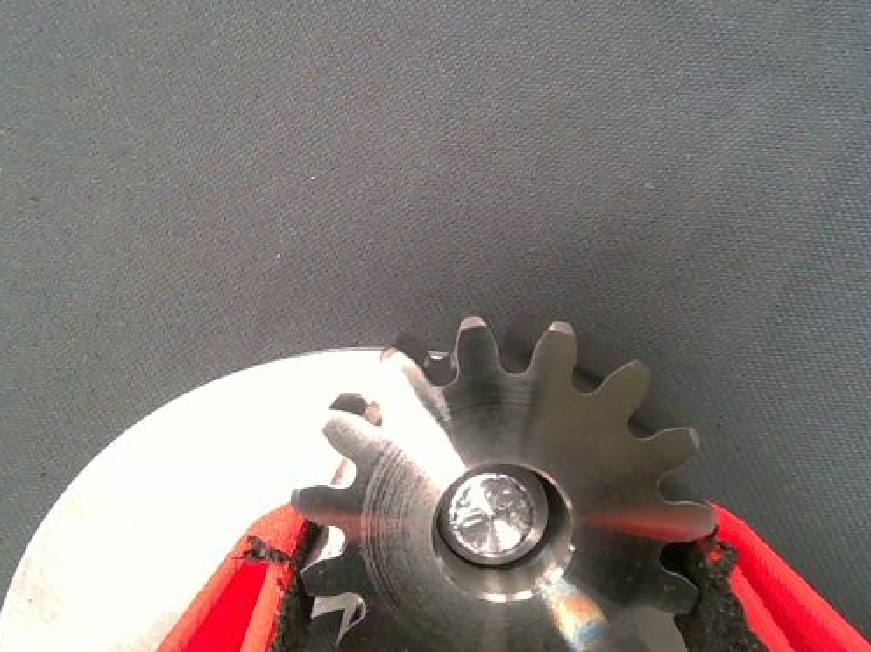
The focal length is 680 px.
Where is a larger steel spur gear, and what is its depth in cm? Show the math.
Location: (505, 517)
Edges: (400, 646), (630, 363)
Size in pixels = sqrt((630 - 400)^2 + (646 - 363)^2) = 365 px
True size: about 4.2 cm
Distance from the camera = focal length * true size / size in pixels = 680 * 4.2 / 365 = 7.8 cm
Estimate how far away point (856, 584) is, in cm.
11.5
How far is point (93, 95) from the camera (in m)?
0.11
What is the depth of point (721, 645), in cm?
7.4
